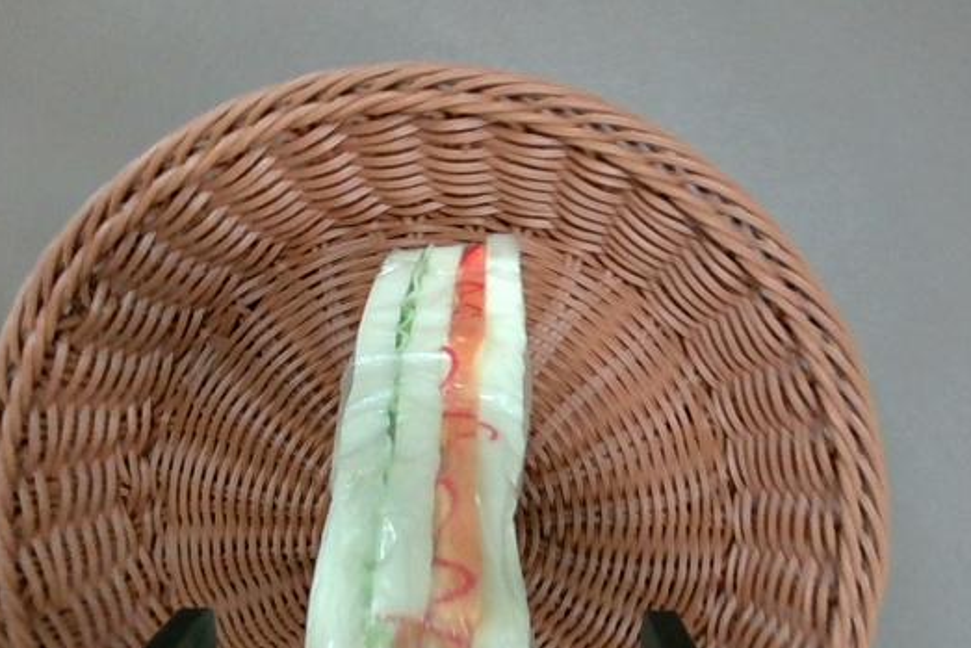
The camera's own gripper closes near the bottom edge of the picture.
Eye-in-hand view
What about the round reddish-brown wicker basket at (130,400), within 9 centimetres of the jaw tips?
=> no
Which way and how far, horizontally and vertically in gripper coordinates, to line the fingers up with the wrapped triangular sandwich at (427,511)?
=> 0.2 centimetres to the left; 2.3 centimetres up
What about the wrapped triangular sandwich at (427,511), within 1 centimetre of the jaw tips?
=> no
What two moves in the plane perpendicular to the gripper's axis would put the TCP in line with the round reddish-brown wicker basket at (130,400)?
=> 11.8 centimetres to the left; 3.2 centimetres up
